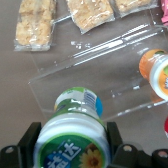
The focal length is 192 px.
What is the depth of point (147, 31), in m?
0.372
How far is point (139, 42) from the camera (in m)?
0.377
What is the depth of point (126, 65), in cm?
38.8
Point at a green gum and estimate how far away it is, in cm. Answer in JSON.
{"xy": [71, 152], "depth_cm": 12.6}
